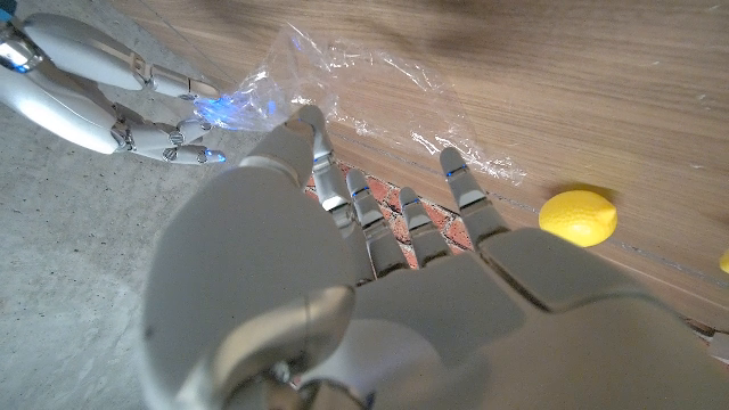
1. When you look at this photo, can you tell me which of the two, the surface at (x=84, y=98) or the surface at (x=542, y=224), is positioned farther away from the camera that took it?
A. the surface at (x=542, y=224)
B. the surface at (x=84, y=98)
A. the surface at (x=542, y=224)
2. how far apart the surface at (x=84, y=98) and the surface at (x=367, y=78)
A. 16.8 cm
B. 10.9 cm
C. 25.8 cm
C. 25.8 cm
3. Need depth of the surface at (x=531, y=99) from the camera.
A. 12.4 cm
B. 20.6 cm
B. 20.6 cm
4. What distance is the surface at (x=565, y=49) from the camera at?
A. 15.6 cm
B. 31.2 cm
A. 15.6 cm
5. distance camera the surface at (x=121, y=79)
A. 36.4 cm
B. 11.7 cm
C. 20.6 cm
C. 20.6 cm
